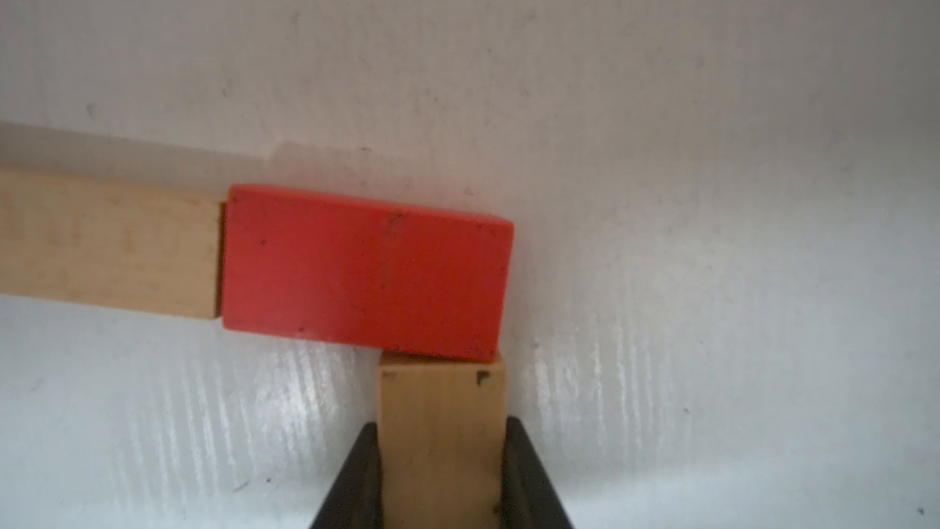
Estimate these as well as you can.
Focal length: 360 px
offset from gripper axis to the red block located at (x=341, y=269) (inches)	left: 0.8, then up: 1.8
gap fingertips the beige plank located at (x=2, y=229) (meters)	0.107
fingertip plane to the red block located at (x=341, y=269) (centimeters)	0.6
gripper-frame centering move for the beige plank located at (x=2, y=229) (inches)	left: 3.6, then up: 2.2
